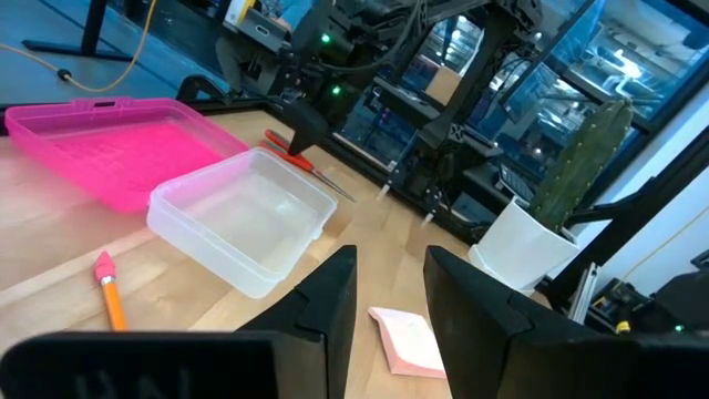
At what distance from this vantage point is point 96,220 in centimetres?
30.4

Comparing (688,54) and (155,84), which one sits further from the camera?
(688,54)

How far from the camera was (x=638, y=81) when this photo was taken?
363.2cm

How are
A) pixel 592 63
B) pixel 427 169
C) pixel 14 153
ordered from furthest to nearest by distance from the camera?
pixel 592 63
pixel 427 169
pixel 14 153

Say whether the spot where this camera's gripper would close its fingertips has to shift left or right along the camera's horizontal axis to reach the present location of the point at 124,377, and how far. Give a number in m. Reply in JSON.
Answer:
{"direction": "left", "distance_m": 0.034}

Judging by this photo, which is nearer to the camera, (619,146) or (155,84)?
(619,146)

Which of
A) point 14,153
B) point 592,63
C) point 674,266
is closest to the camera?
point 14,153

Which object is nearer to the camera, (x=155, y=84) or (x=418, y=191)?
(x=418, y=191)

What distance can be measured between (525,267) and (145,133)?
2.047ft

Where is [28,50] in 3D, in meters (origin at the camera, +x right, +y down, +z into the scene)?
(-2.346, -1.086, 2.534)

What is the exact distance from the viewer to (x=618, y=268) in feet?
11.522

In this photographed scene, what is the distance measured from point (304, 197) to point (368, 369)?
24.9 centimetres

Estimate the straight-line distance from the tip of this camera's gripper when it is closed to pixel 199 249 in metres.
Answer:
0.249

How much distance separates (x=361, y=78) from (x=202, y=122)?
234 millimetres

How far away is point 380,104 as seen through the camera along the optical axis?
1.308m

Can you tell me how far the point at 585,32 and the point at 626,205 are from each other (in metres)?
3.866

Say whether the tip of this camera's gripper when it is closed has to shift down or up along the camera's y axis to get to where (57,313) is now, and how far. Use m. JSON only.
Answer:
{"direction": "down", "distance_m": 0.052}

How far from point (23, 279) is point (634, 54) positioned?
15.554ft

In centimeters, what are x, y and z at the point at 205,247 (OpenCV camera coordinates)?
(-13.0, 3.8, 30.6)

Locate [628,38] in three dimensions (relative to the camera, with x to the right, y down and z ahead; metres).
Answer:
(2.700, -1.640, 3.534)

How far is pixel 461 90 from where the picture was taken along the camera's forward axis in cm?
66.5

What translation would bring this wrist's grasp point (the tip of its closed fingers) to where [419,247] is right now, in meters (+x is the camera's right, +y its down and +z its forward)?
(0.097, 0.058, 0.513)

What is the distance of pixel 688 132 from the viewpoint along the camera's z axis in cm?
348.1

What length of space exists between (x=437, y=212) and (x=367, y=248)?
31.2cm

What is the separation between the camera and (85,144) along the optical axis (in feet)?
1.201

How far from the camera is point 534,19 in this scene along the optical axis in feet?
1.908

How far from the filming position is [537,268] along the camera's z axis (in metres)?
0.629
